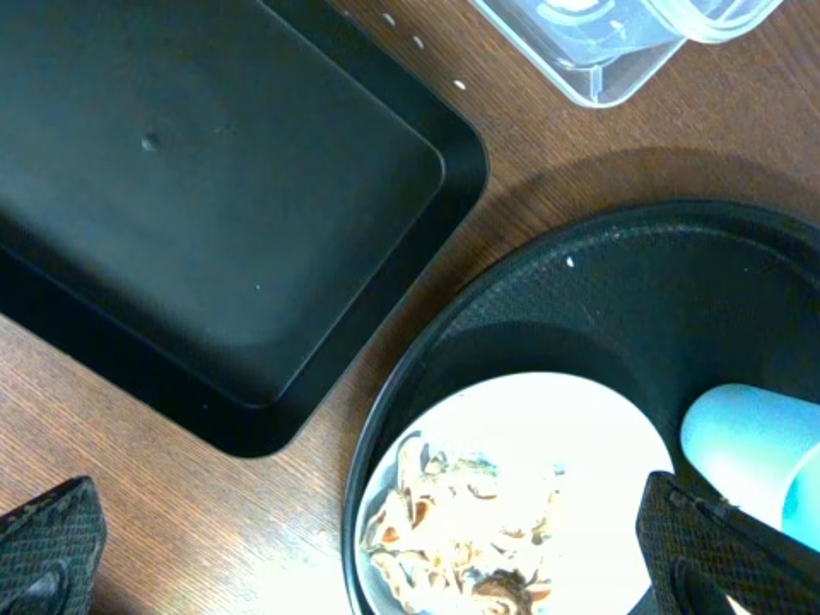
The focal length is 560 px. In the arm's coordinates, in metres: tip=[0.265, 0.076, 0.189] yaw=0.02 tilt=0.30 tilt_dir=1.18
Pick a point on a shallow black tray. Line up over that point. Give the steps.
Shallow black tray: pixel (197, 180)
Going straight down, the gripper lands at: (328, 302)
Gap right in the picture ~ -0.064 m
Gap up in the picture ~ 0.062 m
Picture right, in the arm's axes = (cos(yaw), sin(yaw)) = (cos(0.02), sin(0.02)) = (1.000, 0.020)
Picture up, in the arm's axes = (-sin(yaw), cos(yaw)) = (-0.020, 1.000)
Move = gap right * picture right + gap up * picture up = -0.064 * (1.000, 0.020) + 0.062 * (-0.020, 1.000) = (-0.065, 0.061) m
Target = tip + move = (0.265, 0.076) + (-0.065, 0.061) = (0.200, 0.137) m
Distance to move = sqrt((-0.065)**2 + 0.061**2) = 0.089 m
Already lined up (within 0.02 m)? 0.089 >= 0.02, so no
